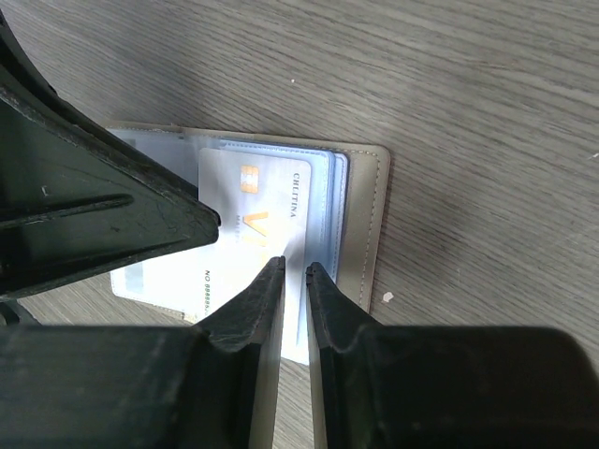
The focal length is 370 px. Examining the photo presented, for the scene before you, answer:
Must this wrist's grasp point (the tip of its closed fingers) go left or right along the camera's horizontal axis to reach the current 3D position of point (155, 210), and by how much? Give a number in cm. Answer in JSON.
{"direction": "left", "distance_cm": 5.1}

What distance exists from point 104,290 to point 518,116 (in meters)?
0.248

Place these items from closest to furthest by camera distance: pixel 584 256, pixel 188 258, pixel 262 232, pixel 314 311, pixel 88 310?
pixel 314 311 < pixel 584 256 < pixel 262 232 < pixel 188 258 < pixel 88 310

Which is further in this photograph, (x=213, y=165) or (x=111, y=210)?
(x=213, y=165)

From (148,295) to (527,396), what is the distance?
19.8cm

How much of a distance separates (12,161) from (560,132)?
0.560ft

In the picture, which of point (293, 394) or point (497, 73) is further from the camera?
point (293, 394)

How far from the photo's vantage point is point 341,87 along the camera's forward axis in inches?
5.48

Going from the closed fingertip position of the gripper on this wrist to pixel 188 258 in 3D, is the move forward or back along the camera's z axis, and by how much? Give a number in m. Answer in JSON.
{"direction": "forward", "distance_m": 0.027}

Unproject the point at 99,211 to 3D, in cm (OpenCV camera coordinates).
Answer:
(-7.1, -0.4, 12.9)

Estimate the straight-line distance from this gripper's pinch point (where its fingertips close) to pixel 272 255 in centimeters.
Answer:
1.2

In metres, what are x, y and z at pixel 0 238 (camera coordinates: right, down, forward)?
(-0.100, 0.005, 0.121)

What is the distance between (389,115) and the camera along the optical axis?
13.3cm

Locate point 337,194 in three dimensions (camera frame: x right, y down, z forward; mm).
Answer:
(14, -12, 142)

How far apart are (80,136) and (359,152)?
9.7cm

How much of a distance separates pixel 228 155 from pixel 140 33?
8.5 cm

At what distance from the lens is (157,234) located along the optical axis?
13.9cm

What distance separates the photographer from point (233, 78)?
0.160 meters

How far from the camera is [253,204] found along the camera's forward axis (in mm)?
154

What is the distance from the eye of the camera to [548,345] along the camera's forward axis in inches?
1.31

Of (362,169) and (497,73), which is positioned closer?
(497,73)

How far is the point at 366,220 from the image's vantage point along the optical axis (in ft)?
0.479

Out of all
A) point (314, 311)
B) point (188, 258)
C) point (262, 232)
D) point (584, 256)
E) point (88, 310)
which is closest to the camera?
point (314, 311)

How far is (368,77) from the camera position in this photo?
13.4 cm

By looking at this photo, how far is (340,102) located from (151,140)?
0.105m

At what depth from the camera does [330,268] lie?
0.494 ft

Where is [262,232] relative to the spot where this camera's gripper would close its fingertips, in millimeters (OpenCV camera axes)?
(-13, -14, 6)
